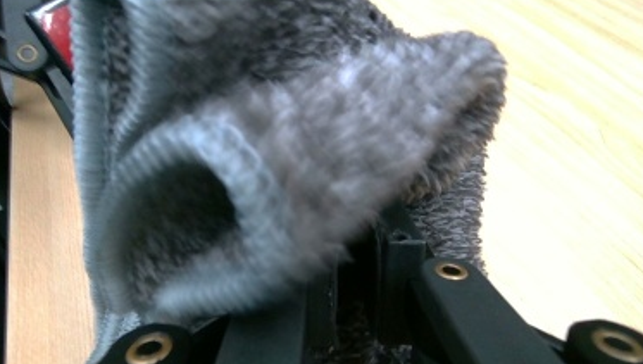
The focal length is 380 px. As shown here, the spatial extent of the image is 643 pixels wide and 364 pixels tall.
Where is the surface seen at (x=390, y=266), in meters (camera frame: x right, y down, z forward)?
(0.014, 0.017, 0.076)

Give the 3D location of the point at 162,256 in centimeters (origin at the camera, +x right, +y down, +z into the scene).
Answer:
(-3.3, 1.5, 7.6)

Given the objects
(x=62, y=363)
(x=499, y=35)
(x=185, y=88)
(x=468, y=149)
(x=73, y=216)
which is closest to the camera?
(x=185, y=88)

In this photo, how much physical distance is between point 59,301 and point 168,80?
0.17 m

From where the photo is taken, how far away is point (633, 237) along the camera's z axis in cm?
20.2

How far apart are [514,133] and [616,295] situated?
109 mm

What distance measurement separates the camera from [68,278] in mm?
187

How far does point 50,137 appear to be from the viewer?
0.25 metres

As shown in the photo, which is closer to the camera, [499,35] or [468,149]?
[468,149]

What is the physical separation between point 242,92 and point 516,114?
0.794 feet

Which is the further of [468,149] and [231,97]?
[468,149]

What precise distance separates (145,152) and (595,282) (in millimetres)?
214

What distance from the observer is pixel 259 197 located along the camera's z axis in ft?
0.20

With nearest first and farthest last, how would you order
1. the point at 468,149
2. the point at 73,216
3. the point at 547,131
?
the point at 468,149 → the point at 73,216 → the point at 547,131

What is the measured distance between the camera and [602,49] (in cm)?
30.3

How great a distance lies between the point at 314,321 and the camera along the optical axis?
73 mm

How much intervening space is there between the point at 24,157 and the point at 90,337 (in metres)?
0.14

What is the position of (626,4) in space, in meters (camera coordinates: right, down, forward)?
(0.273, -0.159, 0.342)

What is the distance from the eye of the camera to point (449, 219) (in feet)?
0.36

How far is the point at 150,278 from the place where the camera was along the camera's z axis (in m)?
0.08

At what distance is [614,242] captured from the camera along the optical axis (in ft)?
0.66

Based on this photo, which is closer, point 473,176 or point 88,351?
point 473,176

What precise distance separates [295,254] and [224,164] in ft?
0.06
